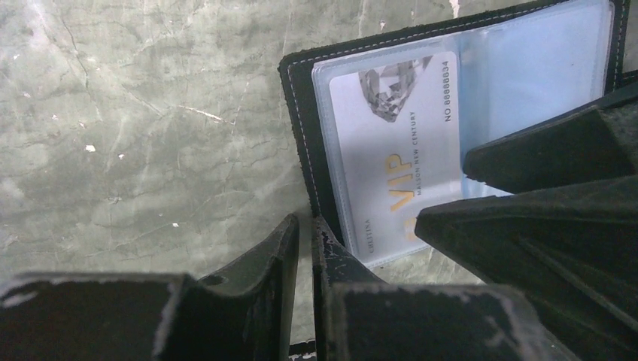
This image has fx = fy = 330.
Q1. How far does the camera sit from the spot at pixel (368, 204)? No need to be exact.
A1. 14 centimetres

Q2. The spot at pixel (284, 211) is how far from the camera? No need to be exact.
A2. 15 centimetres

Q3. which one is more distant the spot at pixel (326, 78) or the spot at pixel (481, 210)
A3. The spot at pixel (326, 78)

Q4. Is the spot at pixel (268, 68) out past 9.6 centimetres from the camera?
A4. Yes

